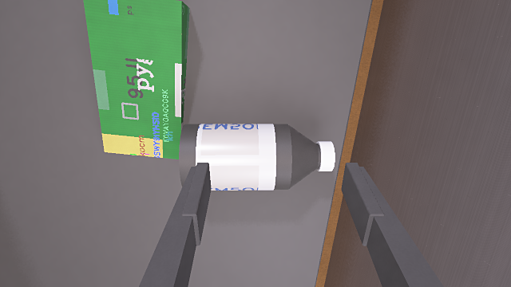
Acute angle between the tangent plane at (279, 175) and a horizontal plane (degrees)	14
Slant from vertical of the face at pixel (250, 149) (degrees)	60
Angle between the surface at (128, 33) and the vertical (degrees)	75
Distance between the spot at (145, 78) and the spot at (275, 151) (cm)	14
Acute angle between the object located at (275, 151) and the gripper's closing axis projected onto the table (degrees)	0
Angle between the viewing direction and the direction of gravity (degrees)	16
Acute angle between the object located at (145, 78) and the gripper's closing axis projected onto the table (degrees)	83
